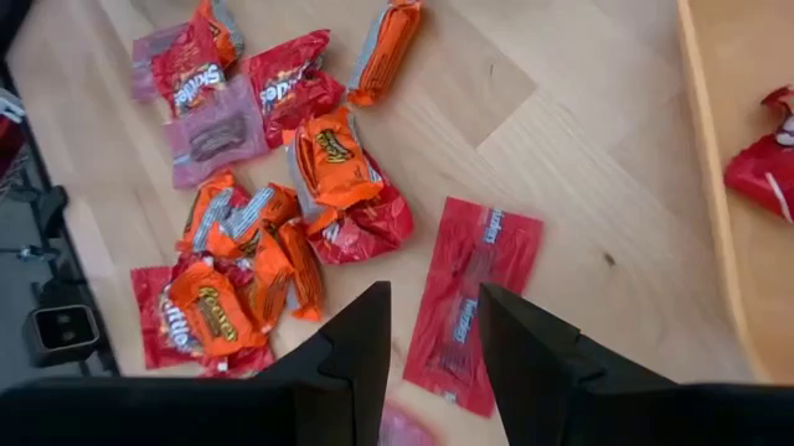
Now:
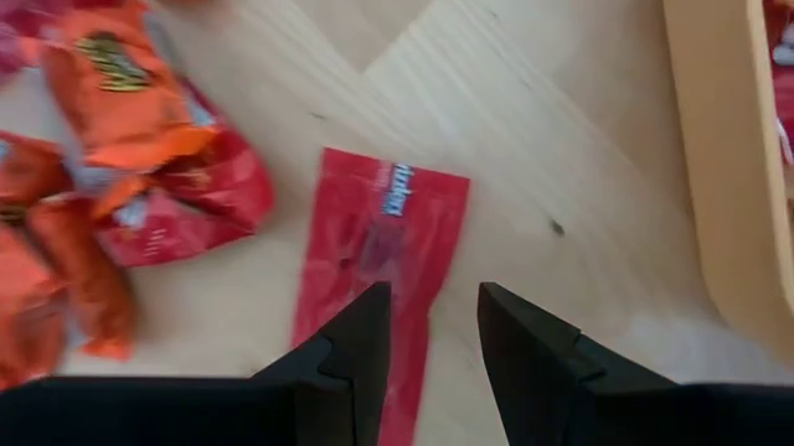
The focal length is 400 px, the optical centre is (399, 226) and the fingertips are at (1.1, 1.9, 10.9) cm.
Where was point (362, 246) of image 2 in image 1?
[467, 262]
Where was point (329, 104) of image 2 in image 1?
[452, 169]
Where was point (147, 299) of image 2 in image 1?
[331, 285]
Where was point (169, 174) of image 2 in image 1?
[354, 210]
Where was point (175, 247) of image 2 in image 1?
[353, 253]
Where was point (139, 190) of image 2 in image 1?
[336, 218]
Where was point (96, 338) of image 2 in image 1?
[303, 306]
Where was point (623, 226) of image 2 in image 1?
[663, 260]
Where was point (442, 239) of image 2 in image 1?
[522, 261]
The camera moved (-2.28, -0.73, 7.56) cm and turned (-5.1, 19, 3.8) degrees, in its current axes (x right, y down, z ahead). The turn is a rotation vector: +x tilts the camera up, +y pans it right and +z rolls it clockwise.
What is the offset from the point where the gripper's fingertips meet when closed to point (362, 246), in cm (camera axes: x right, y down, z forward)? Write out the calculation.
In image 1: (467, 262)
Lens distortion: small
With the camera's turn undone = (467, 262) rotated by (5.1, -19, -3.8) degrees = (334, 226)
Disparity in x = 334 - 362 = -28 px
Pixels from centre = 334 - 399 = -65 px
Depth = (focal length * move right - pixels from centre * move ahead) / disparity = (400 * (-2.28) - (-65) * 7.56) / (-28) = (-912 - (-491.4)) / (-28) = -420.6 / (-28) = 15.0 cm
Right of the camera = (x - centre x) * depth / focal length = (362 - 399) * 15.0 / 400 = -1.4 cm
Down from the camera = (y - centre y) * depth / focal length = (246 - 226) * 15.0 / 400 = 0.8 cm
Offset = (right, down, depth) - fingertips = (-1.4, 0.8, 15.0) - (1.1, 1.9, 10.9) = (-2.5, -1.1, 4.1) cm
Between the fingers? no
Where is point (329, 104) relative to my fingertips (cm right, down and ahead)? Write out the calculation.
In image 1: (452, 169)
Lens distortion: small
With the camera's turn undone = (452, 169) rotated by (5.1, -19, -3.8) degrees = (312, 132)
Disparity in y = 132 - 104 = 28 px
Pixels from centre = 132 - 226 = -94 px
Depth = (focal length * move down - pixels from centre * move ahead) / disparity = (400 * (-0.73) - (-94) * 7.56) / 28 = (-292 - (-710.64)) / 28 = 418.64 / 28 = 15.0 cm
Right of the camera = (x - centre x) * depth / focal length = (329 - 399) * 15.0 / 400 = -2.6 cm
Down from the camera = (y - centre y) * depth / focal length = (104 - 226) * 15.0 / 400 = -4.6 cm
Offset = (right, down, depth) - fingertips = (-2.6, -4.6, 15.0) - (1.1, 1.9, 10.9) = (-3.7, -6.5, 4.1) cm
Between the fingers? no
